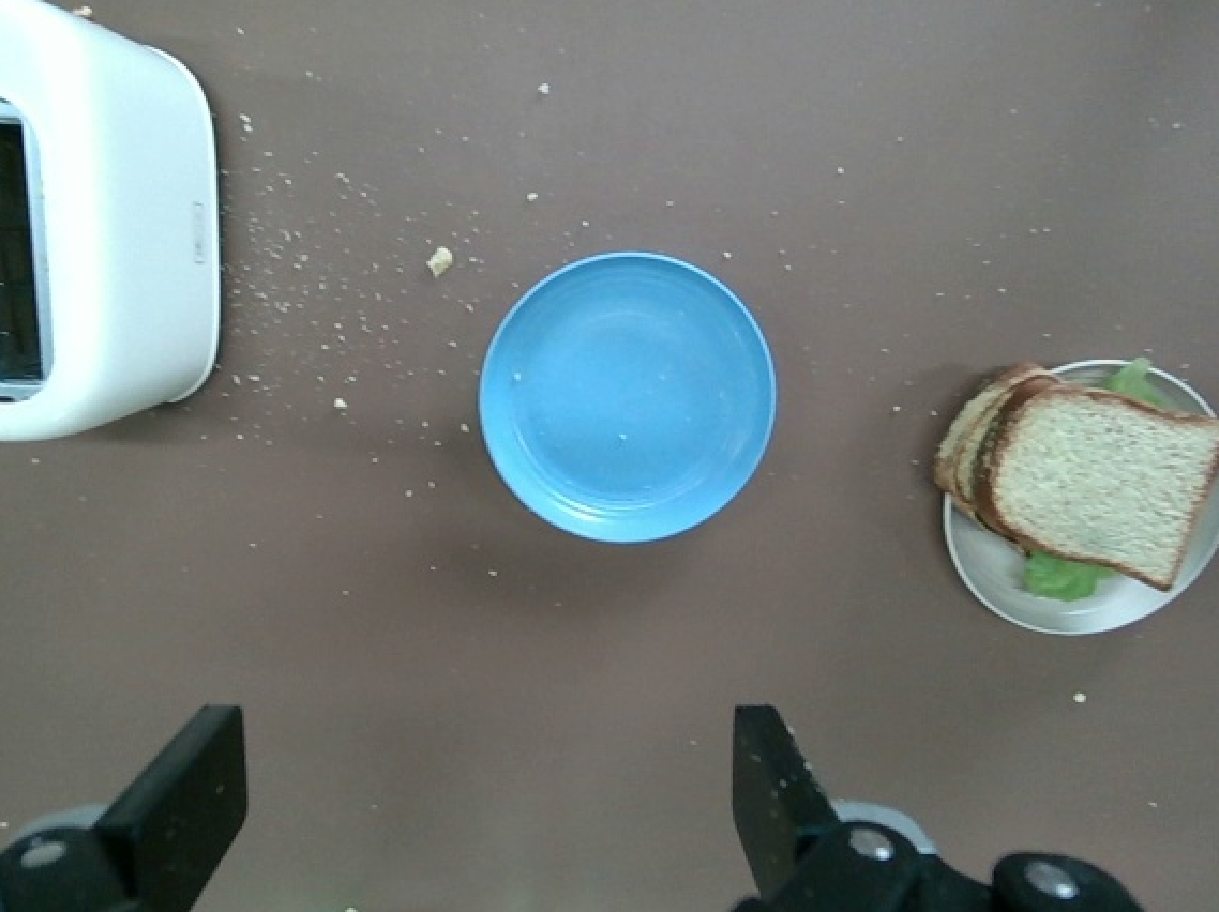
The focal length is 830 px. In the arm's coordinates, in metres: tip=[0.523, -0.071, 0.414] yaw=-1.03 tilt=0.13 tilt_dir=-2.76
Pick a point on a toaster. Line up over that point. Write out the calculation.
Toaster: at (35, 176)
Where the gripper would land: (541, 368)
Error right in the image ≈ -0.237 m
Error up in the image ≈ 0.125 m
Image right, in the arm's axes = (cos(yaw), sin(yaw)) = (cos(-1.03), sin(-1.03)) = (0.515, -0.857)
Image up, in the arm's axes = (-sin(yaw), cos(yaw)) = (0.857, 0.515)
Move = error right * image right + error up * image up = -0.237 * (0.515, -0.857) + 0.125 * (0.857, 0.515) = (-0.015, 0.267) m
New position = tip + move = (0.523, -0.071) + (-0.015, 0.267) = (0.508, 0.196) m
Distance to move = sqrt((-0.015)^2 + 0.267^2) = 0.267 m
Already lined up (within 0.02 m)? 0.267 >= 0.02, so no
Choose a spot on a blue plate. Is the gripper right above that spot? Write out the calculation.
Blue plate: at (626, 377)
Where the gripper would land: (541, 368)
Error right in the image ≈ 0.058 m
Error up in the image ≈ -0.007 m
Image right, in the arm's axes = (cos(yaw), sin(yaw)) = (cos(-1.03), sin(-1.03)) = (0.515, -0.857)
Image up, in the arm's axes = (-sin(yaw), cos(yaw)) = (0.857, 0.515)
Move = error right * image right + error up * image up = 0.058 * (0.515, -0.857) + (-0.007) * (0.857, 0.515) = (0.024, -0.053) m
New position = tip + move = (0.523, -0.071) + (0.024, -0.053) = (0.547, -0.124) m
Distance to move = sqrt(0.024^2 + (-0.053)^2) = 0.058 m
Lined up (within 0.02 m)? 0.058 >= 0.02, so no
